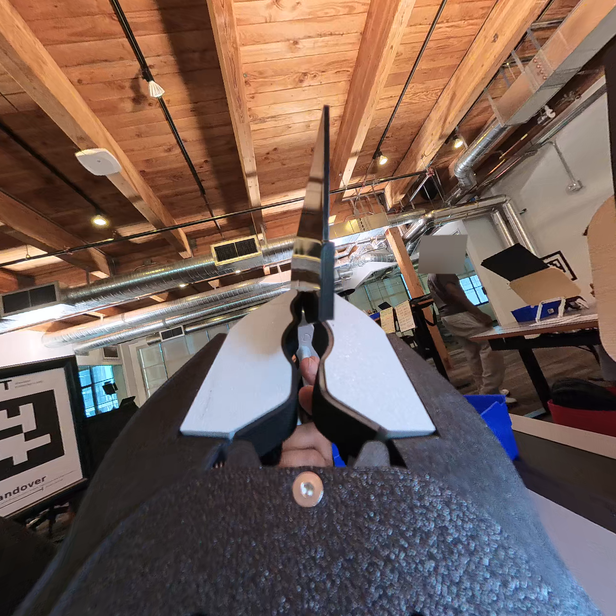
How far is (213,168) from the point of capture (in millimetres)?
3078

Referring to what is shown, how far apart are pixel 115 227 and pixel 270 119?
2.481m

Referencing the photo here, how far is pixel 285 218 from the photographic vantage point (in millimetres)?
4559

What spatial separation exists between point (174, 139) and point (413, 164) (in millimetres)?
3236

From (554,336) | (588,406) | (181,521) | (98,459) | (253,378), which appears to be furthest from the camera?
(554,336)

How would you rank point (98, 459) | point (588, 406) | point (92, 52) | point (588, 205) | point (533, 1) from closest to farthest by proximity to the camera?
point (98, 459) < point (588, 406) < point (92, 52) < point (533, 1) < point (588, 205)

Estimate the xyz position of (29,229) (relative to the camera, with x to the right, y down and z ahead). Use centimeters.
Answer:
(-295.9, -83.1, 274.8)

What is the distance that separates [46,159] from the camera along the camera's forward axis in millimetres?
2402

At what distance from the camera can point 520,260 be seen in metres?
1.690

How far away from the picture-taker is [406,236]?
4.859 meters

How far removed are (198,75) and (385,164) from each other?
9.533ft

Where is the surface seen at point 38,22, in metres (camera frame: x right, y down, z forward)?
(-1.689, -1.794, 1.623)

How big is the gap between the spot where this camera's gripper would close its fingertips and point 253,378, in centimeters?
7.5

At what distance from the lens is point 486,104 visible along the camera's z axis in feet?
11.140

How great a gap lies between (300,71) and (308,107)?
374mm

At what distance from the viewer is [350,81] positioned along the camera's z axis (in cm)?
260.5

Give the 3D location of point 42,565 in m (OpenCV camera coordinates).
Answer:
(-0.296, 0.288, 0.288)

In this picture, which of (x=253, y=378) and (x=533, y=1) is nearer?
(x=253, y=378)

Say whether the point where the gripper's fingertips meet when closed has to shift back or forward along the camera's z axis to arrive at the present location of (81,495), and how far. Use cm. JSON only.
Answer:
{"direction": "forward", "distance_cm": 57.8}

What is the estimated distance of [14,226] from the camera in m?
2.589

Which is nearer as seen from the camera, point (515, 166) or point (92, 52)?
point (92, 52)

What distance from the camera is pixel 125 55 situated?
1.892m

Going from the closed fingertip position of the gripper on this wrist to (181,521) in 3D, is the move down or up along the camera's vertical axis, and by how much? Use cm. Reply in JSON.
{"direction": "down", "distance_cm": 4.6}

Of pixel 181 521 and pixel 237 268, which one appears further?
pixel 237 268

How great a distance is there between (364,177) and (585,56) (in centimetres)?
247.1

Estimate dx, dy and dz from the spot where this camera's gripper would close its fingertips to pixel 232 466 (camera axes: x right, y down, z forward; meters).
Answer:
(-0.016, 0.043, -0.088)

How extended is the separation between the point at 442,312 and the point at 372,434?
10.143 ft
